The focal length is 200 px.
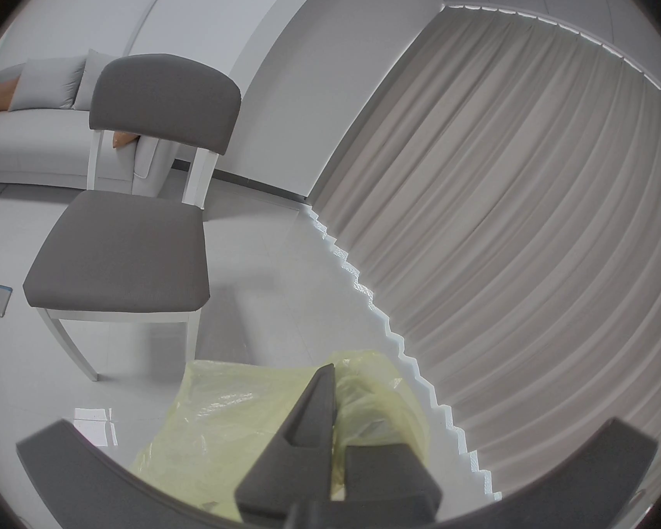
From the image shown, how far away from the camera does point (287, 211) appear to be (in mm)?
1865

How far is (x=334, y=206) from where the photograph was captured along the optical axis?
186.6 centimetres

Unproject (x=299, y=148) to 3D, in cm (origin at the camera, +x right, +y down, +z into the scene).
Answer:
(-29.2, -110.5, 173.5)

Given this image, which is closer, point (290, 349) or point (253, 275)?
point (290, 349)

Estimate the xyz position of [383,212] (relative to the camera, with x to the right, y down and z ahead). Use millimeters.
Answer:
(399, -393, 1467)

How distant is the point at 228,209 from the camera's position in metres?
1.371

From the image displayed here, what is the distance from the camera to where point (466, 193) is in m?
1.046

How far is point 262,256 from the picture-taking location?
120.7cm

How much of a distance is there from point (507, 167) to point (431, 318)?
1.040 m

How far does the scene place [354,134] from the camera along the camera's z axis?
1747 millimetres

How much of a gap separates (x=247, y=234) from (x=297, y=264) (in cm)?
39.7

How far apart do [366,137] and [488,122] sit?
3.371 ft

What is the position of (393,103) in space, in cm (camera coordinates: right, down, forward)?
(55.4, -142.0, 142.4)

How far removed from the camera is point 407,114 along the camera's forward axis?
1.336 metres

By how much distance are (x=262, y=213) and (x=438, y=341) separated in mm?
1614

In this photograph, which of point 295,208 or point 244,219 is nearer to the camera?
point 244,219

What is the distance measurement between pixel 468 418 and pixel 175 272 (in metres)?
1.530

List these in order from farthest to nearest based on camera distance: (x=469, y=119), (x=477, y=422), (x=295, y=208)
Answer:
(x=295, y=208) > (x=469, y=119) > (x=477, y=422)

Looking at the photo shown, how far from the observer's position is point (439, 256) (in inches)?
46.02

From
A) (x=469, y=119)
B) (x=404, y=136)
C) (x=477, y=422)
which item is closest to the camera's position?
(x=477, y=422)

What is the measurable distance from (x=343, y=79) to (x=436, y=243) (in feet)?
5.343

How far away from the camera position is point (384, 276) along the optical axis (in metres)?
1.477

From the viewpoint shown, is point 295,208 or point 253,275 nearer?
point 253,275
